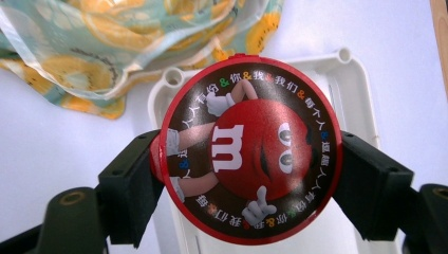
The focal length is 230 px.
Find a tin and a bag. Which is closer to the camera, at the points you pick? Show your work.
Tin: pixel (247, 153), depth ≈ 7.8 cm
Bag: pixel (105, 47), depth ≈ 15.1 cm
Comparison: 7.8 < 15.1
Closer to the camera: tin
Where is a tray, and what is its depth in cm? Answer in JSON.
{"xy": [354, 85], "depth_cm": 23.4}
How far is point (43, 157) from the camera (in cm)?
18.8
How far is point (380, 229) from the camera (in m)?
0.069
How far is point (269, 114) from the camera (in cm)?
7.8
